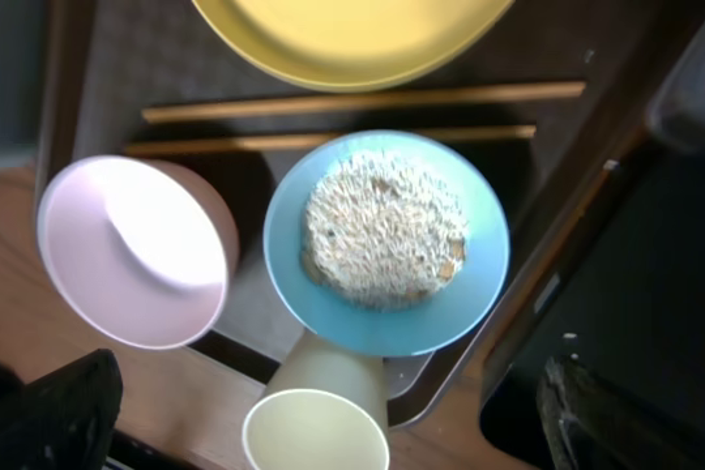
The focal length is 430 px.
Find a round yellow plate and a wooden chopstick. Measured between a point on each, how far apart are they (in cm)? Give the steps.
Round yellow plate: at (332, 45), depth ≈ 22.4 cm
Wooden chopstick: at (520, 92), depth ≈ 21.4 cm
Difference in the image plane ≈ 9.9 cm
Depth difference = 22.4 − 21.4 = 1.0 cm
Distance = √(difference in the image plane² + depth difference²) = √(9.9² + 1.0²) = 10.0 cm
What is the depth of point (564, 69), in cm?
20.7
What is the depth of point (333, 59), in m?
0.225
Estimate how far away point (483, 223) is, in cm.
21.3
